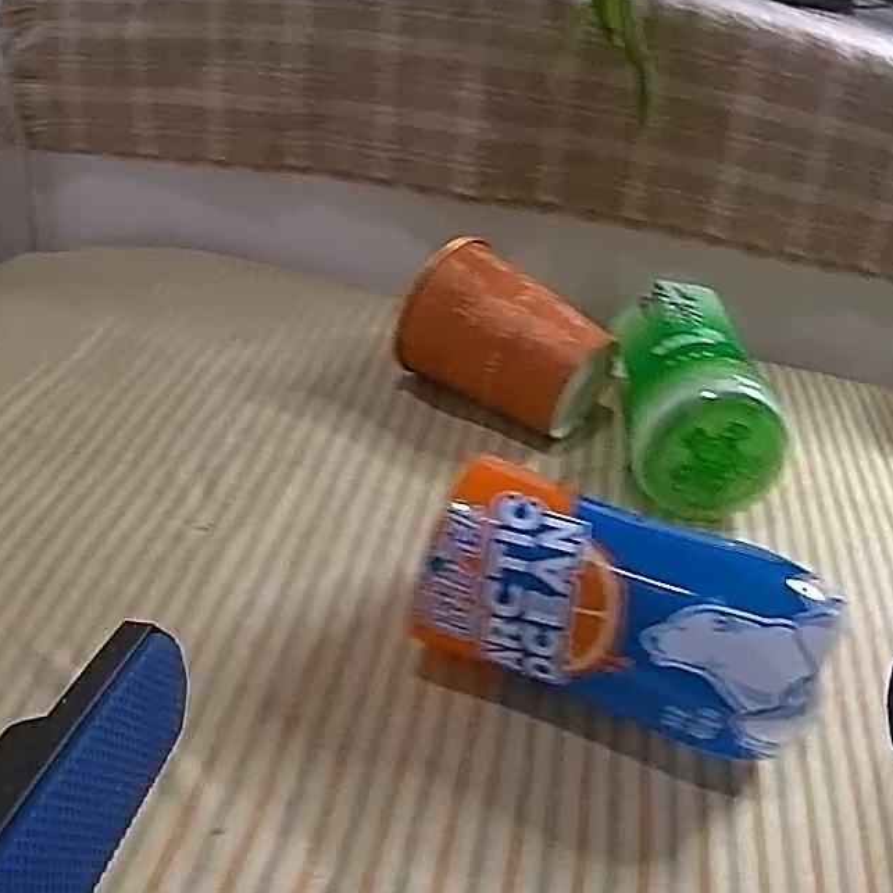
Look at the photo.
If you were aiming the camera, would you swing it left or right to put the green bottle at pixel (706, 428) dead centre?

Right

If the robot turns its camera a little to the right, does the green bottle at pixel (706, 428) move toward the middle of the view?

Yes

